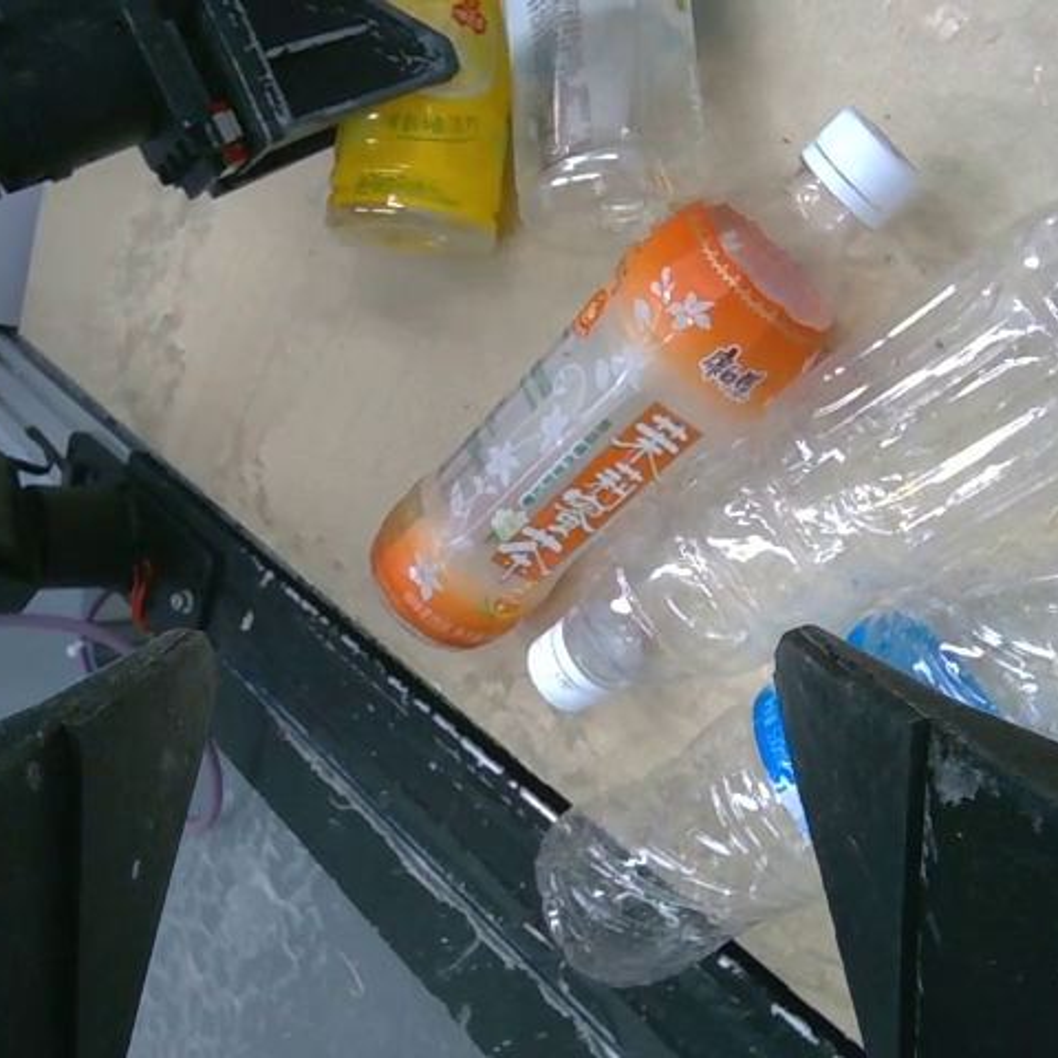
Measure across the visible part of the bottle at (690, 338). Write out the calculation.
Physical span ≈ 21.2 cm
Endpoints: (419, 632), (879, 135)
Span in pixels = sqrt((879 - 419)^2 + (632 - 135)^2) = 677 px
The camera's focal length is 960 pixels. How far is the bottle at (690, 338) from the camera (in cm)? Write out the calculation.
Depth = focal length * physical span / span in pixels = 960 * 21.2 / 677 = 30.1 cm
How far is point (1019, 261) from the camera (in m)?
0.211
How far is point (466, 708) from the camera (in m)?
0.412
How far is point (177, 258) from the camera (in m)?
0.571
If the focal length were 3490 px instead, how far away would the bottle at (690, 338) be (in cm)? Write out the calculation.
Depth = focal length * physical span / span in pixels = 3490 * 21.2 / 677 = 109.3 cm
